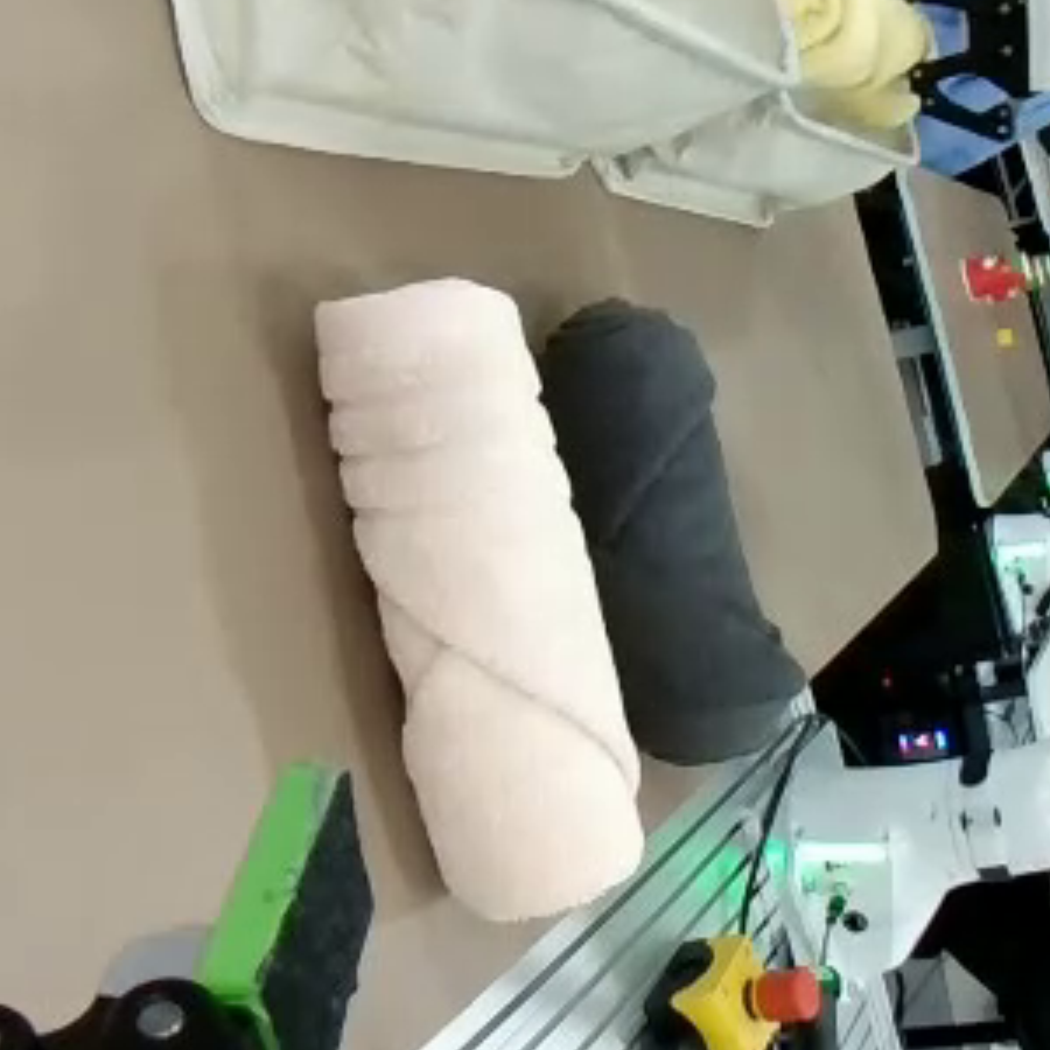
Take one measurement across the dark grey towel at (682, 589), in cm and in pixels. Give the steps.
Real size ≈ 20.6 cm
Opposite edges: (594, 305), (733, 753)
Size in pixels = √((733 − 594)² + (753 − 305)²) = 469 px
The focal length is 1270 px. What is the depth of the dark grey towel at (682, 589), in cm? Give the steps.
Distance from the camera = focal length × real size ÷ size in pixels = 1270 × 20.6 ÷ 469 = 55.8 cm
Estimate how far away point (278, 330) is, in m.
0.42
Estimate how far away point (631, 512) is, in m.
0.54
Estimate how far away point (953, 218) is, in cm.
220.3
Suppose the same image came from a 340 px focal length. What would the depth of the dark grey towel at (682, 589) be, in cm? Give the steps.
Distance from the camera = focal length × real size ÷ size in pixels = 340 × 20.6 ÷ 469 = 14.9 cm
